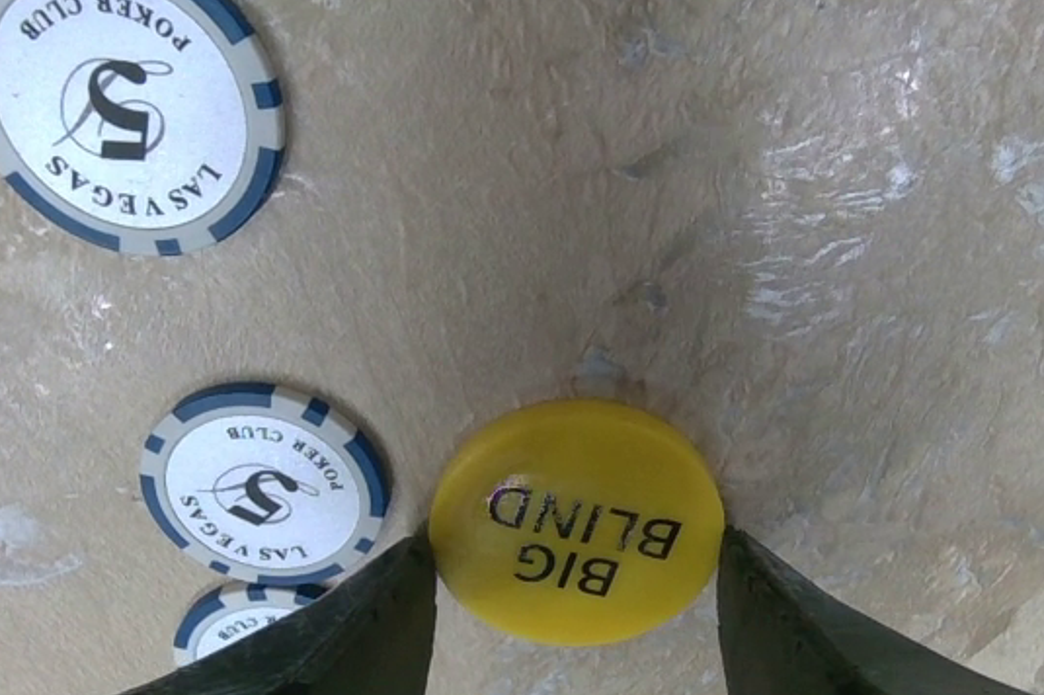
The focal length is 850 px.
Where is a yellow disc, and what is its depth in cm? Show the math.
Position in the image: (576, 508)
Edge pixels: (430, 522), (722, 522)
Size in pixels = 722 - 430 = 292 px
Actual size: about 4.9 cm
Depth = focal length * actual size / size in pixels = 850 * 4.9 / 292 = 14.3 cm
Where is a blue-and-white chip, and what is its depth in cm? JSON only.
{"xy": [116, 82], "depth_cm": 10.7}
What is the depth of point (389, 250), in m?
0.122
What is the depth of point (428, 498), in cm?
14.5
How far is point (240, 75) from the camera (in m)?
0.107
